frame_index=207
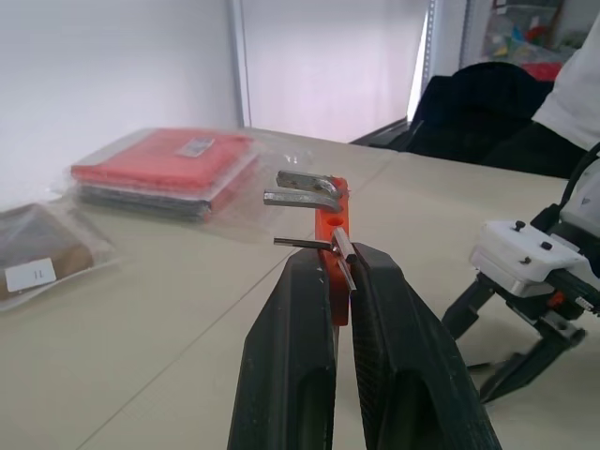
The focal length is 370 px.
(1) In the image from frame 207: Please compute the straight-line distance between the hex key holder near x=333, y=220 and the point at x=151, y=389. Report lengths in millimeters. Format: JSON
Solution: {"value_mm": 237}
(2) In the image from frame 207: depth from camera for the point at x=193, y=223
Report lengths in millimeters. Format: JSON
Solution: {"value_mm": 474}
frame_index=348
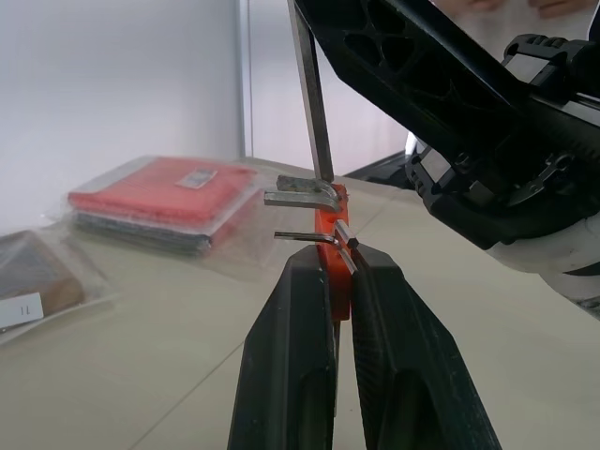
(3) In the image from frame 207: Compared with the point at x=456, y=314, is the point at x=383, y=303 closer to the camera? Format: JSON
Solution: {"value": true}
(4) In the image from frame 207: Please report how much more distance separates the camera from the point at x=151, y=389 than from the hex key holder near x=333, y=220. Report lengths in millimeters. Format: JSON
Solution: {"value_mm": 169}
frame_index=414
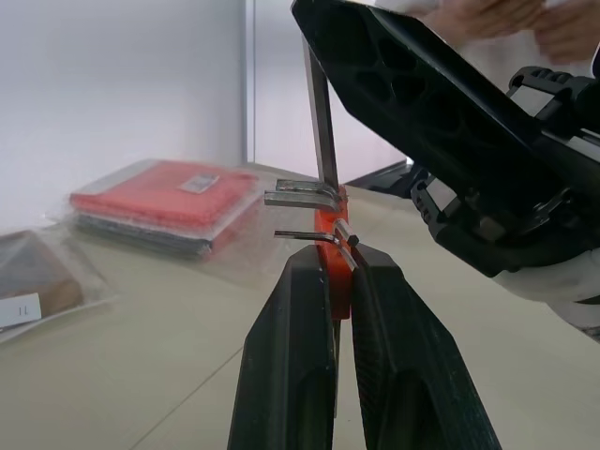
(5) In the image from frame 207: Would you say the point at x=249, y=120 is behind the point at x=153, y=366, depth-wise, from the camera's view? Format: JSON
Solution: {"value": true}
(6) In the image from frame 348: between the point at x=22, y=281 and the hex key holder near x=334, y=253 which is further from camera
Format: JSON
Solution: {"value": "point at x=22, y=281"}
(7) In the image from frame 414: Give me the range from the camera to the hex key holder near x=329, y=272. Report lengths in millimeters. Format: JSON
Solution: {"value_mm": 83}
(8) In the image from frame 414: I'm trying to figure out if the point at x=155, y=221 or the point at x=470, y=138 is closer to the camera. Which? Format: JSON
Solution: {"value": "point at x=470, y=138"}
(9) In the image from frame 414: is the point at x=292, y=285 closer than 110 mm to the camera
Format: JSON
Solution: {"value": true}
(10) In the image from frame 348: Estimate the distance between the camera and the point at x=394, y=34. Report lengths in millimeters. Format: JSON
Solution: {"value_mm": 81}
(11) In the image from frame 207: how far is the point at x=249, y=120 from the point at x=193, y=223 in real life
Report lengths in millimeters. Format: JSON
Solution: {"value_mm": 726}
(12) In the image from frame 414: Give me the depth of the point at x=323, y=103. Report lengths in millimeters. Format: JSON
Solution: {"value_mm": 89}
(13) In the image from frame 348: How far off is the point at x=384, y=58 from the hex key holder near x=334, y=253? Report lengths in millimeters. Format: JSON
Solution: {"value_mm": 46}
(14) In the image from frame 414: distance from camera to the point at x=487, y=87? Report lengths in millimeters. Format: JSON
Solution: {"value_mm": 85}
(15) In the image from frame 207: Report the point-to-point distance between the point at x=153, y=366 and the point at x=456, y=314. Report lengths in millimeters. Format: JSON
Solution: {"value_mm": 231}
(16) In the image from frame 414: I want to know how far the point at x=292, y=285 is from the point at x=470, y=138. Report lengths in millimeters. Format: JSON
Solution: {"value_mm": 56}
